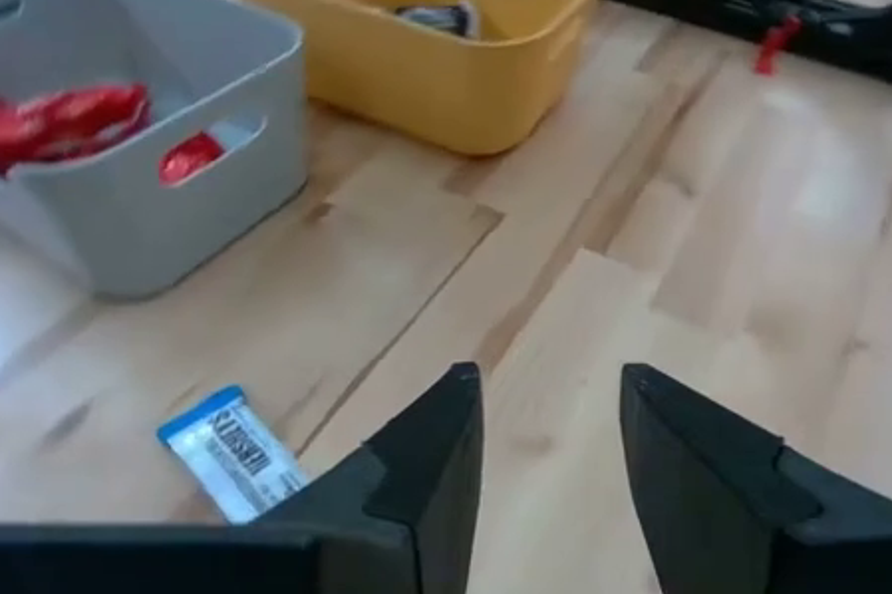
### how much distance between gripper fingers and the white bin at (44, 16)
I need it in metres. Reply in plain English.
Distance from the claw tips to the white bin is estimated at 0.40 meters.

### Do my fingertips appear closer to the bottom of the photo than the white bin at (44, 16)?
Yes.

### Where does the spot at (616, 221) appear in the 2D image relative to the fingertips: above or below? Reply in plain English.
In the 2D image, the spot at (616, 221) is above the fingertips.

